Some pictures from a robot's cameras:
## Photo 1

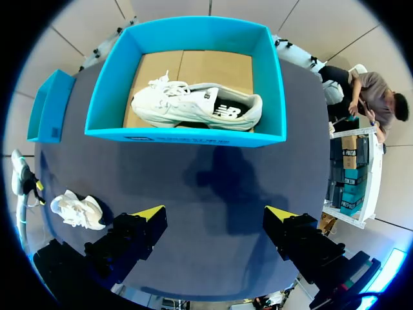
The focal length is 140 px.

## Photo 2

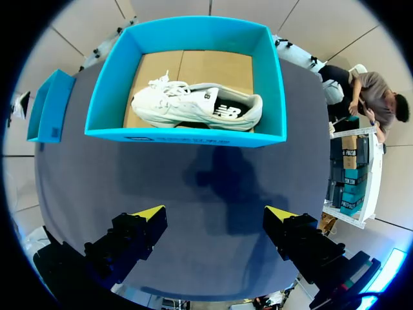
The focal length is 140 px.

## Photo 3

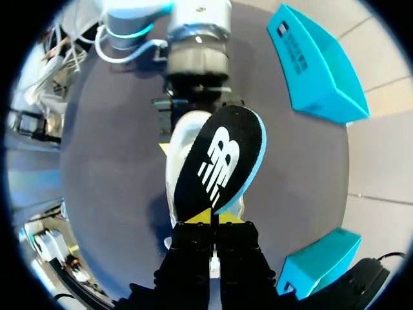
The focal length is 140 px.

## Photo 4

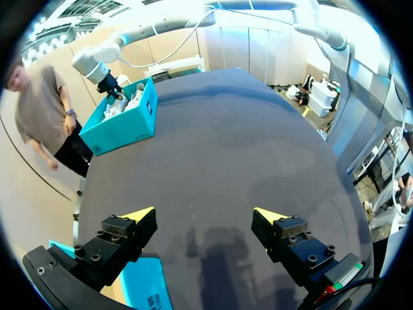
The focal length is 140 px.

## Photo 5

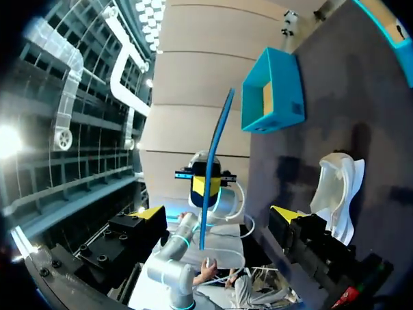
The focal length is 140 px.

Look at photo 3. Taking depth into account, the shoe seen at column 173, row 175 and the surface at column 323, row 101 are 32.8 cm apart.
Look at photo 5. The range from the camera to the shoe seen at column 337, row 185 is 23.4 cm.
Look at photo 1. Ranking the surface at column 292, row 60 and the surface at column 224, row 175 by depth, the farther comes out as the surface at column 292, row 60.
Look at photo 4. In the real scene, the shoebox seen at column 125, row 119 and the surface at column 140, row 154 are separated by 13.4 cm, point to point.
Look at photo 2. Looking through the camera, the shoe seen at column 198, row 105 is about 20.3 cm away.
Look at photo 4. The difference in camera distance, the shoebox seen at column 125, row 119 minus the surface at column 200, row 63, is -108.1 cm.
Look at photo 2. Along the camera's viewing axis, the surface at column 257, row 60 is 28.1 cm out.
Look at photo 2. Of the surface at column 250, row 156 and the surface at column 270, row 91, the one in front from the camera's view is the surface at column 270, row 91.
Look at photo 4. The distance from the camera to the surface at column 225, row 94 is 63.3 cm.
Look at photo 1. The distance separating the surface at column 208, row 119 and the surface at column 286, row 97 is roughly 28.4 cm.
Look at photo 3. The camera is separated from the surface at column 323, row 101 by 20.9 cm.
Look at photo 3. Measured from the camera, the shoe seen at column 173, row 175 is 16.2 cm away.
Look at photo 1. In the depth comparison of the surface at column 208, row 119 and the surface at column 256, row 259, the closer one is the surface at column 208, row 119.
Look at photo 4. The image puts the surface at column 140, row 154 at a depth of 44.1 cm.
